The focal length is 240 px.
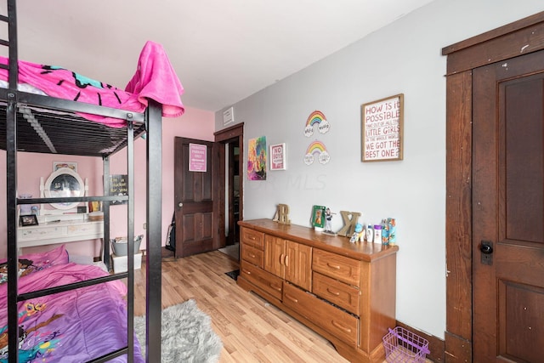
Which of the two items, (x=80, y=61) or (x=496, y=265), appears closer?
(x=496, y=265)

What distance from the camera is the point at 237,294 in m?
2.69

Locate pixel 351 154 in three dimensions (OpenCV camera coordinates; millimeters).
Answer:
(746, -255, 2246)

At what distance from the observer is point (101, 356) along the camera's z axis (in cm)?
106

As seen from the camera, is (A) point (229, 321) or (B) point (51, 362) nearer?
(B) point (51, 362)

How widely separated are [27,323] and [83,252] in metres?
2.56

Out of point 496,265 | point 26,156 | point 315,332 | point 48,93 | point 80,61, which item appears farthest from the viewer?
point 26,156

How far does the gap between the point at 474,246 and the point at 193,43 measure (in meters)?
2.79

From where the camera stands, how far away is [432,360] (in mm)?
1729

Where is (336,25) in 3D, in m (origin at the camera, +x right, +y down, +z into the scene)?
(0.54, -1.31, 2.02)

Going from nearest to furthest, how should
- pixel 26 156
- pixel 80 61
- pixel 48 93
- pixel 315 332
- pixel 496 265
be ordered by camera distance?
pixel 48 93, pixel 496 265, pixel 315 332, pixel 80 61, pixel 26 156

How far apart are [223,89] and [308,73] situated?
132 centimetres

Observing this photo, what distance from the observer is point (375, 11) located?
1851 mm

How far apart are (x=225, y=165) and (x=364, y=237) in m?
3.11

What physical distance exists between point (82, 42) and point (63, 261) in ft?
7.08

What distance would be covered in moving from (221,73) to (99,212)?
2744mm

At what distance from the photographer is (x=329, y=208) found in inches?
95.7

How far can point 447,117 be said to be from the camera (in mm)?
1666

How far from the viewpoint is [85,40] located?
218 centimetres

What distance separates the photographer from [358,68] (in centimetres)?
220

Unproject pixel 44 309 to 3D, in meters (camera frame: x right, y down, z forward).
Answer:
(-1.50, 0.84, 1.58)

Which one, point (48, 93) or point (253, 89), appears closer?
point (48, 93)

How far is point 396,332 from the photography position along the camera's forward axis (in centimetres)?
184
